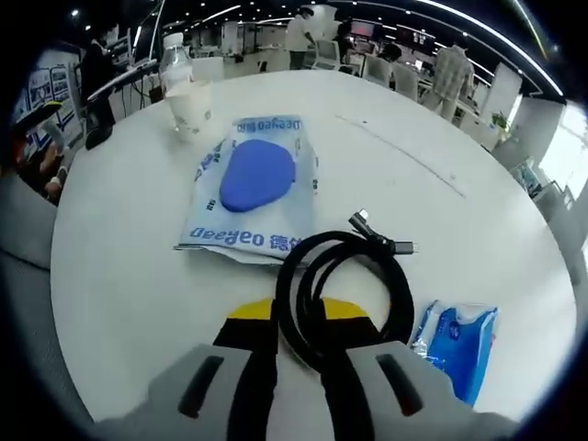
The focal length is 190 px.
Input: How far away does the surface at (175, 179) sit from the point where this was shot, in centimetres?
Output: ~19.3 cm.
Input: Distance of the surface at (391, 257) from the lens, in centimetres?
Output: ~14.0 cm.
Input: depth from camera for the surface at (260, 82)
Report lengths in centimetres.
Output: ~49.4 cm.
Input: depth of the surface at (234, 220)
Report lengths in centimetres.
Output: ~15.7 cm.
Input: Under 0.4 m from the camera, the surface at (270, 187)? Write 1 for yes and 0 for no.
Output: 1
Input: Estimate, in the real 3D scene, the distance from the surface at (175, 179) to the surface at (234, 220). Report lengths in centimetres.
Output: ~10.8 cm.
